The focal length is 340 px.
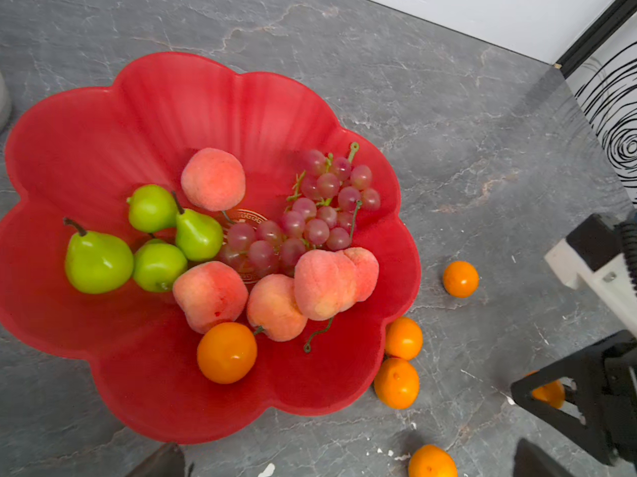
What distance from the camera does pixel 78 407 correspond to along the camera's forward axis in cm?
19.7

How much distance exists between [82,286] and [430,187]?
31.9 cm

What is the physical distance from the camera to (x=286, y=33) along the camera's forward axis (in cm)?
40.5

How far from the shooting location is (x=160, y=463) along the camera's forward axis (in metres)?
0.083

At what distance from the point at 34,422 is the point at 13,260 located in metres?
0.081

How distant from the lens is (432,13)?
56.9 centimetres

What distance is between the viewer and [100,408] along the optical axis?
19.9 cm

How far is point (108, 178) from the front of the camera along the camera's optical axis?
241 millimetres

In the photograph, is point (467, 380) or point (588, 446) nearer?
point (588, 446)

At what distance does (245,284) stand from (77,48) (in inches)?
9.12

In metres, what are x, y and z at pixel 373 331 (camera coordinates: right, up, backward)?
(0.038, -0.058, -0.220)

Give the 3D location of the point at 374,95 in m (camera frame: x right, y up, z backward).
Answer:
(0.069, 0.157, -0.411)

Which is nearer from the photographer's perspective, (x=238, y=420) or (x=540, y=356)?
(x=238, y=420)

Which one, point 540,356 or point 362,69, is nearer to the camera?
point 540,356

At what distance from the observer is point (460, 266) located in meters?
0.300

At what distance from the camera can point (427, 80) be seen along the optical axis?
0.465 meters

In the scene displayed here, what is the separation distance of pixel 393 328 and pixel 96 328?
0.185 meters
